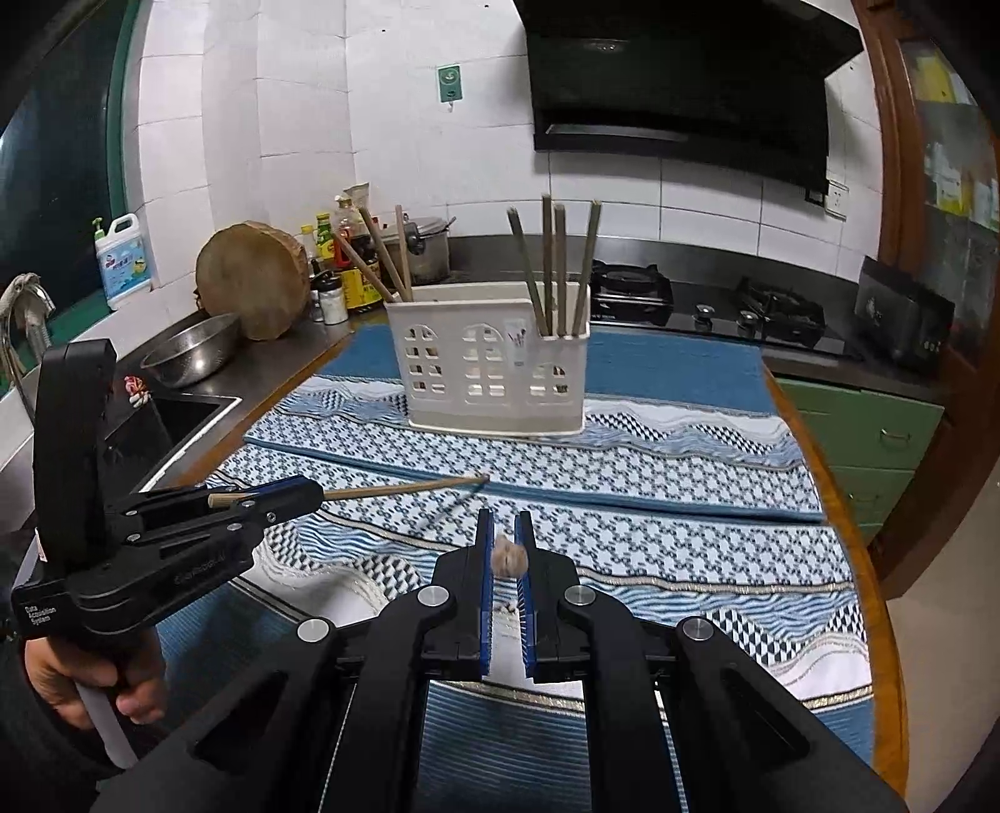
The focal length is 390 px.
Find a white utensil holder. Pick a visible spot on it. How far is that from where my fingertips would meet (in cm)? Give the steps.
Where the fingertips would meet: at (501, 531), depth: about 12.9 cm
White utensil holder: at (477, 368), depth: about 36.6 cm
Forward = object depth - fingertip depth = 36.6 - 12.9 = 23.7 cm
Right of the fingertips: about -2.1 cm
Down from the fingertips: about -9.1 cm
Straight-line distance = sqrt(forward^2 + right^2 + down^2) = sqrt(23.7^2 + (-2.1)^2 + (-9.1)^2) = 25.5 cm
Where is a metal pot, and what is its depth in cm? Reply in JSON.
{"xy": [432, 235], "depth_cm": 95.6}
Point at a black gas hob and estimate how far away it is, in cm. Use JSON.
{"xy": [769, 309], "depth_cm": 74.6}
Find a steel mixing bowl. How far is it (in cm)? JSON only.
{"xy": [189, 357], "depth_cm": 61.6}
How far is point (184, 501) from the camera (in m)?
0.150
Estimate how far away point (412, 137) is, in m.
0.947
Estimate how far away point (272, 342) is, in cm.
79.2
